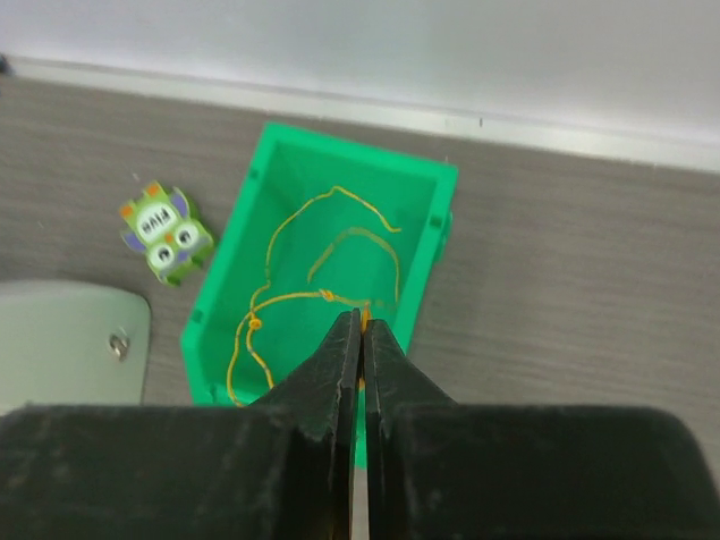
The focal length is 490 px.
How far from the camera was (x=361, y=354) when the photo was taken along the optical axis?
111 mm

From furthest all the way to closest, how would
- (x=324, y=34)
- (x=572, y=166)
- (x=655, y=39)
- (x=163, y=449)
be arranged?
(x=572, y=166) → (x=324, y=34) → (x=655, y=39) → (x=163, y=449)

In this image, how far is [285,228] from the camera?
0.349 meters

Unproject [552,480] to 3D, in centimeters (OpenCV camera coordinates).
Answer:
(1.2, 1.4, 3.1)

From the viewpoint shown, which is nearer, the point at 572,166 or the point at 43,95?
the point at 572,166

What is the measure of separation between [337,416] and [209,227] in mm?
324

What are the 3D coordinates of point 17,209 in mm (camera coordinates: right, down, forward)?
(-275, -49, 397)

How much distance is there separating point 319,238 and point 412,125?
11.5 centimetres

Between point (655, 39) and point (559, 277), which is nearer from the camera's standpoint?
point (655, 39)

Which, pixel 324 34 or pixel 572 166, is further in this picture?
pixel 572 166

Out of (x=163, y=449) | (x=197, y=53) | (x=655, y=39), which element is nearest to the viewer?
(x=163, y=449)

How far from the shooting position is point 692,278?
0.329 meters

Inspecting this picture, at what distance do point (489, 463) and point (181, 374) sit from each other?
1.156 ft

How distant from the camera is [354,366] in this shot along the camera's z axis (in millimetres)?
101

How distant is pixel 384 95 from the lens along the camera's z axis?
0.381 metres

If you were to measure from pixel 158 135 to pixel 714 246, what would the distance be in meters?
0.427

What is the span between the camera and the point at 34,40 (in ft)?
1.346

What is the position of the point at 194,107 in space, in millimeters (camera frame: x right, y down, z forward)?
(-135, -133, 403)

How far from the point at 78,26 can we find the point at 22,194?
0.140 m

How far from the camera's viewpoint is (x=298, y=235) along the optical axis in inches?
14.29

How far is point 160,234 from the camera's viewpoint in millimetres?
358

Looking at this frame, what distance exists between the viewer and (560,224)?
0.348 metres

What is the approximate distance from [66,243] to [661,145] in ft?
1.500
